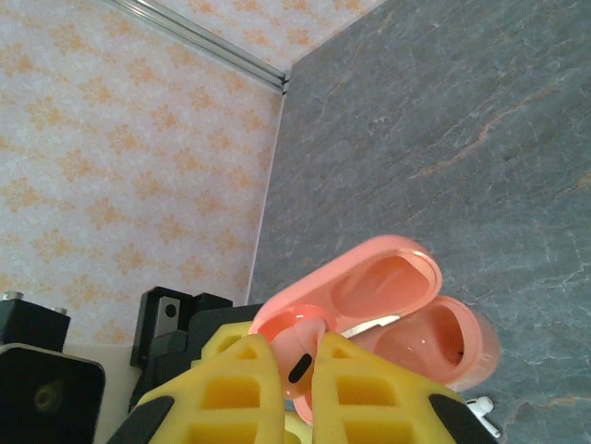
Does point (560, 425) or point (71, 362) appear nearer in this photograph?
point (71, 362)

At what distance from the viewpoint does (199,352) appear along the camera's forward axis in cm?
13.4

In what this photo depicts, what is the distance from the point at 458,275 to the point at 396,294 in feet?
1.036

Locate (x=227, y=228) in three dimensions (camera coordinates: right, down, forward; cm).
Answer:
(-15.7, 2.2, 79.4)

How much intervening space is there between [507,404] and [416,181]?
25.1cm

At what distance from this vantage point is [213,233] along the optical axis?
77.5 centimetres

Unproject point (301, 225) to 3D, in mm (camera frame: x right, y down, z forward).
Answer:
(4, 11, 625)

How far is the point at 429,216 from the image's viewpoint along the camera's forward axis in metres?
0.418

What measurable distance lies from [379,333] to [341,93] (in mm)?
582

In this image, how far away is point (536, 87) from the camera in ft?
1.159

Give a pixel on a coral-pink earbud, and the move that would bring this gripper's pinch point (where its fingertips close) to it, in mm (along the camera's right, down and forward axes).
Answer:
(292, 333), offset (-2, -4, 6)

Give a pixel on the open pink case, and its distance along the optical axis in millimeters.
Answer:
(411, 314), 95 millimeters

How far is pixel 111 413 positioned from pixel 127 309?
59.4 centimetres

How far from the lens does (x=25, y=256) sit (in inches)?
23.01

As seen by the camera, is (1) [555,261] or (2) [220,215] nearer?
(1) [555,261]

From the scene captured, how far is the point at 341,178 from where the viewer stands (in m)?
0.568

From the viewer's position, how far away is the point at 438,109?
17.51 inches

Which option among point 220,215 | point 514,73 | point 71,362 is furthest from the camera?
point 220,215

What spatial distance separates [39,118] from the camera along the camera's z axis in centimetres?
60.5
